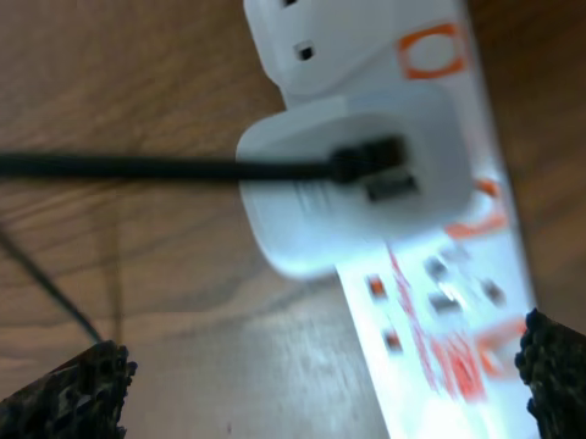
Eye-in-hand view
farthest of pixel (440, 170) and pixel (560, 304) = Pixel (560, 304).
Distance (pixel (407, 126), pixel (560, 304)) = 4 inches.
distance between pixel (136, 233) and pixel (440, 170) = 6 inches.
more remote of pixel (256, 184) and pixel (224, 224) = Pixel (224, 224).
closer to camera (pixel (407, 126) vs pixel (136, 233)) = Pixel (407, 126).
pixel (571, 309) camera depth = 6 inches.
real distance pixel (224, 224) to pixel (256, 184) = 3 inches.
